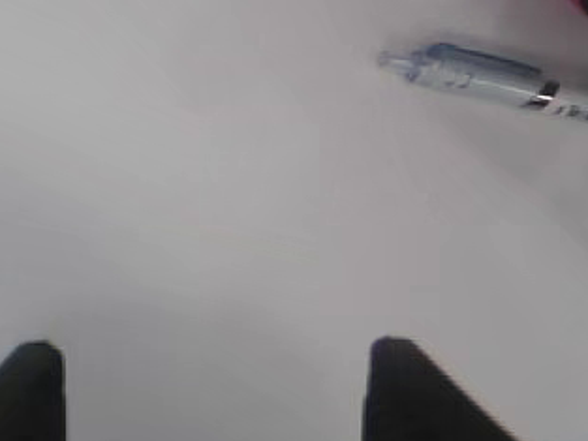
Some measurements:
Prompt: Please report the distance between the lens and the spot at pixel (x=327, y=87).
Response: 31.3 cm

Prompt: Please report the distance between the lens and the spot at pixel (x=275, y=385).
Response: 31.9 cm

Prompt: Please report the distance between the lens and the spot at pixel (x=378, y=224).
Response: 32.4 cm

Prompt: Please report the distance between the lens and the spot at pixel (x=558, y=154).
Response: 34.1 cm

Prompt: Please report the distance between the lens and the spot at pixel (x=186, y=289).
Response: 30.6 cm

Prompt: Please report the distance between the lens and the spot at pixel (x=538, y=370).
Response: 34.8 cm

